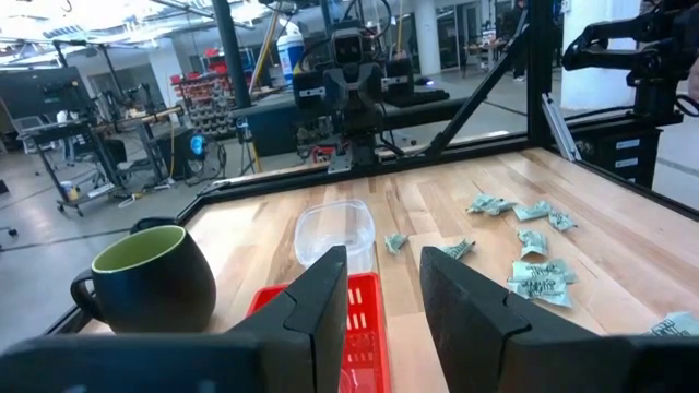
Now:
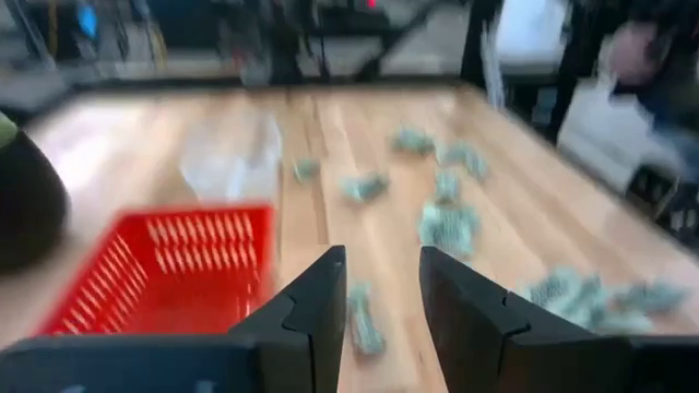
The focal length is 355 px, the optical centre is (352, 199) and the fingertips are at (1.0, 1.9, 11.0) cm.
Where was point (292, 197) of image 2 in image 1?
[387, 268]
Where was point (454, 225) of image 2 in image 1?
[547, 278]
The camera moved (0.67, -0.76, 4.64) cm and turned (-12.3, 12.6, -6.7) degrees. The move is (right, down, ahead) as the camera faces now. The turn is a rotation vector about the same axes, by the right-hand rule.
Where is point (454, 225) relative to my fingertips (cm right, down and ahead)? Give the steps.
Match in image 1: (547, 278)
Lens distortion: small, but the shift is too small to rely on once the turn is undone
Depth ≈ 30.4 cm
Right of the camera = (x − centre x) × depth / focal length = (454 − 352) × 30.4 / 355 = 8.7 cm
Down from the camera = (y − centre y) × depth / focal length = (225 − 199) × 30.4 / 355 = 2.2 cm
Offset = (right, down, depth) − fingertips = (8.7, 2.2, 30.4) − (1.0, 1.9, 11.0) = (7.7, 0.3, 19.4) cm
Between the fingers? no
